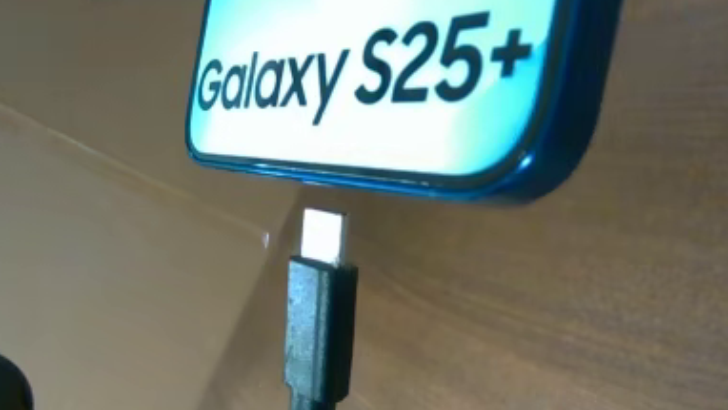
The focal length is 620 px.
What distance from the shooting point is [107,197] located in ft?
2.568

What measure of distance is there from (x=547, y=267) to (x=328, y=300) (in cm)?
39.8

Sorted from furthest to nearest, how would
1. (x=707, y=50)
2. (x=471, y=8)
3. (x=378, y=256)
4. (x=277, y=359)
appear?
1. (x=277, y=359)
2. (x=378, y=256)
3. (x=707, y=50)
4. (x=471, y=8)

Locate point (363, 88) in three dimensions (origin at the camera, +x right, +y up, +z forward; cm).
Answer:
(0.0, 1.4, 7.4)

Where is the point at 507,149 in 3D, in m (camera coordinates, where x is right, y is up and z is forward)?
(0.013, 0.005, 0.059)

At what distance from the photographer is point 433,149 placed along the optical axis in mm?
65

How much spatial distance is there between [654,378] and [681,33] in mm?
251

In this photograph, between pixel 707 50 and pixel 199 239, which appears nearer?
pixel 707 50

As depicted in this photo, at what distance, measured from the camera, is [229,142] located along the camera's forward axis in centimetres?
9.7

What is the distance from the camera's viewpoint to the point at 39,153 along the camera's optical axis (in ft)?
2.441

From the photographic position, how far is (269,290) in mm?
830

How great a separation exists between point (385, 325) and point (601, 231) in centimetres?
22.6

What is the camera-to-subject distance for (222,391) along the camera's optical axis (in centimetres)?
80.7

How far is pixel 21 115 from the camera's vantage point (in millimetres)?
732

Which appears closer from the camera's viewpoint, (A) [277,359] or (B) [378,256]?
(B) [378,256]

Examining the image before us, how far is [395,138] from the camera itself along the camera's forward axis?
6.9 cm

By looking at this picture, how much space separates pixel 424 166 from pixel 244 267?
2.709 ft

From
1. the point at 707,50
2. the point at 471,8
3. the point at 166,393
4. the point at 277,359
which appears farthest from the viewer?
the point at 166,393

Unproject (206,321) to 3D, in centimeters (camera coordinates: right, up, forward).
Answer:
(-22.2, -16.4, 84.8)

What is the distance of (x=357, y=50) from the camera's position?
0.251ft

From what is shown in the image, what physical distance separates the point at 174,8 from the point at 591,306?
2.099 ft

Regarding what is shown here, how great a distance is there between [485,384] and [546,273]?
0.302ft

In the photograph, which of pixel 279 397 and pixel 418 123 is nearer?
pixel 418 123
